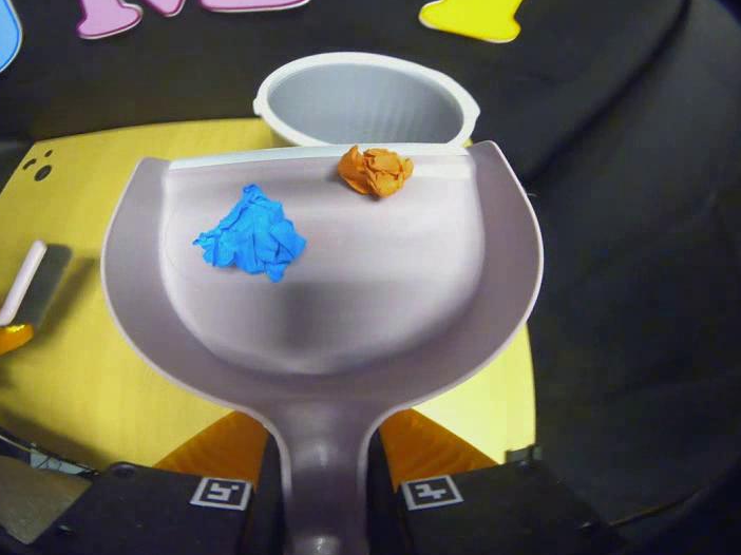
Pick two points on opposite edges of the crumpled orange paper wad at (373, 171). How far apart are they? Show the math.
Real span ≈ 3.6 cm
Opposite edges: (340, 160), (404, 181)
Span in pixels = √((404 - 340)² + (181 - 160)²) = 67 px
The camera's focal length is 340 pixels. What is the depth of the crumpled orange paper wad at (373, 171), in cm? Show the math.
Depth = focal length · real span / span in pixels = 340 · 3.6 / 67 = 18.3 cm
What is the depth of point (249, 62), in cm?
45.6
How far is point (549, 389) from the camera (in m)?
0.380
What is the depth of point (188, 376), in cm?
11.8
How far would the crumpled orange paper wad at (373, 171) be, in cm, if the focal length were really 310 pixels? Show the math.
Depth = focal length · real span / span in pixels = 310 · 3.6 / 67 = 16.7 cm
